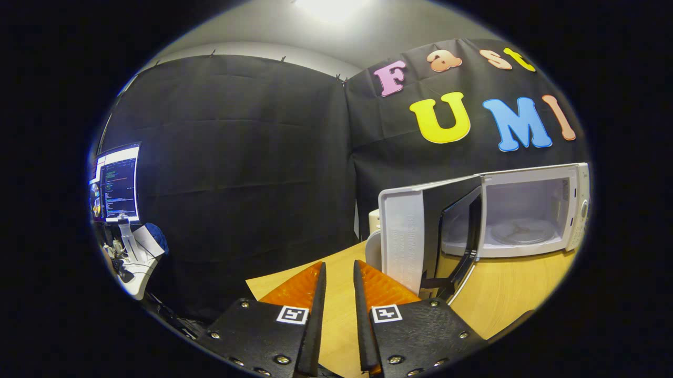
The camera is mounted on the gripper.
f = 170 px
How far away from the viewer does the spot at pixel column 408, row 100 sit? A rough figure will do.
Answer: Along the camera's viewing axis, the spot at pixel column 408, row 100 is 32 in out.
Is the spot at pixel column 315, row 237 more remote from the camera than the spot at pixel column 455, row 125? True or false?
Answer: true
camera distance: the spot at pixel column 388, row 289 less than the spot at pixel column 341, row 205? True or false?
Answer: true
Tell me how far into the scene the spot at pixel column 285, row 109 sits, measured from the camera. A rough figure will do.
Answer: Along the camera's viewing axis, the spot at pixel column 285, row 109 is 33 in out.
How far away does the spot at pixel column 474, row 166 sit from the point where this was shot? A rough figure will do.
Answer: Seen from the camera, the spot at pixel column 474, row 166 lies at a depth of 24 in.
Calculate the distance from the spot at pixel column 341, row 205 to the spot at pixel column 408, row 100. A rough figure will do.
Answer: The spot at pixel column 408, row 100 lies at a distance from the spot at pixel column 341, row 205 of about 34 in.
